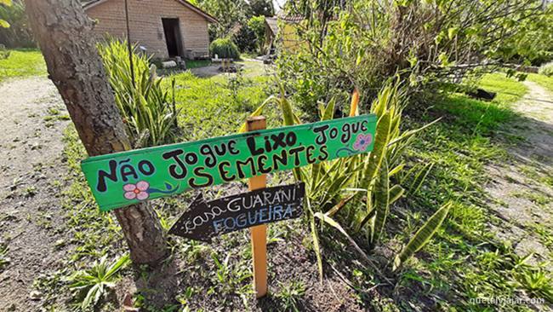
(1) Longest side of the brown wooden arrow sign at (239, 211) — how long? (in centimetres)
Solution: about 44.1 cm
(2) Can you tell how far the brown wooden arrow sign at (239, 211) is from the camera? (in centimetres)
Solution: about 85.0 cm
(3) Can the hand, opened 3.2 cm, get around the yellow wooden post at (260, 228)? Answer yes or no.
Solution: no
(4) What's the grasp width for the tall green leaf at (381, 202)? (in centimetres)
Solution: about 5.9 cm
